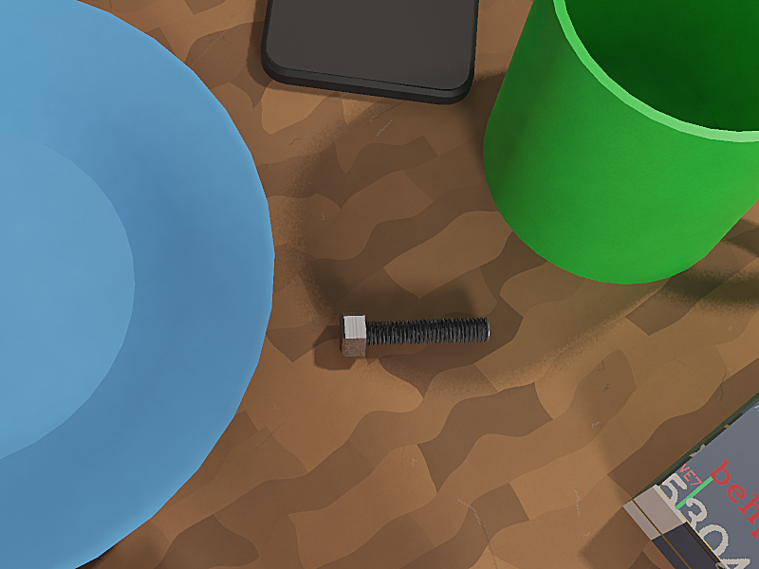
distance between the spot at (64, 504) and the bolt at (406, 332)	110 millimeters
3D dist the spot at (580, 202) to the spot at (509, 27)	99 millimeters
closer one (the spot at (638, 137), the spot at (680, 12))	the spot at (638, 137)
the spot at (509, 27) depth	398 millimeters
depth to the spot at (472, 467)	335 millimeters
